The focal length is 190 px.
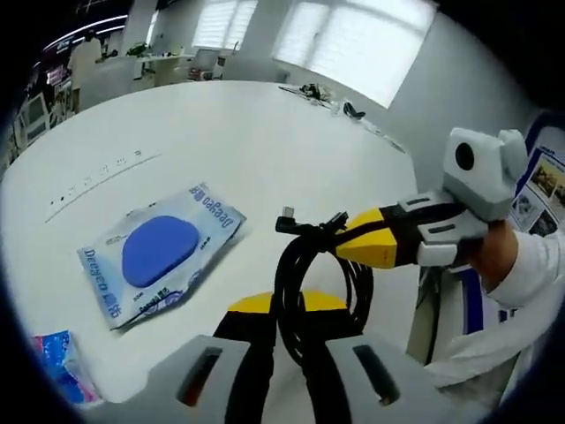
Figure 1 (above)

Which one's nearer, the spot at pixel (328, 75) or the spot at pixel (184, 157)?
The spot at pixel (184, 157).

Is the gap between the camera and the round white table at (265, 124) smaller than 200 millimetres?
No.

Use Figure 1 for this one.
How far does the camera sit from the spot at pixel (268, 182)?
344 millimetres.

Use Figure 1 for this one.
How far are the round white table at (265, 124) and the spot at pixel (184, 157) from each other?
304 millimetres.

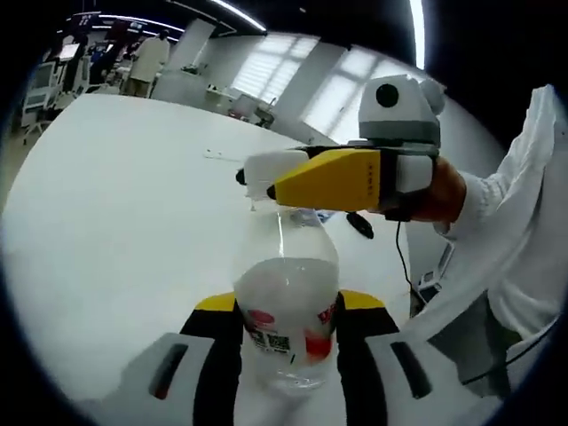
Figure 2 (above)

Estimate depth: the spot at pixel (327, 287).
78 millimetres.

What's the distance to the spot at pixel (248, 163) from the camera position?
82 millimetres.

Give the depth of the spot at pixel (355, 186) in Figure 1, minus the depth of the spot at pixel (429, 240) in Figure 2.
-1495 millimetres.

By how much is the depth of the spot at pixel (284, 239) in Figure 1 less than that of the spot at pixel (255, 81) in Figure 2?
3036 millimetres.

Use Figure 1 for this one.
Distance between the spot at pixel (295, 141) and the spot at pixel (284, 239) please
338 millimetres.

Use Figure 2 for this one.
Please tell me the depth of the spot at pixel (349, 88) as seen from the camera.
2332 millimetres.

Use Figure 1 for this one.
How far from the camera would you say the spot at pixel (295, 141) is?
507 millimetres.

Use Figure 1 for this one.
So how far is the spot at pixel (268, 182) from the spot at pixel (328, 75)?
2136 millimetres.

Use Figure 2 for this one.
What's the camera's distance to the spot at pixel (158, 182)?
239 millimetres.

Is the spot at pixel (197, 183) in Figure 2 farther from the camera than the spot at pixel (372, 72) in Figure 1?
No.

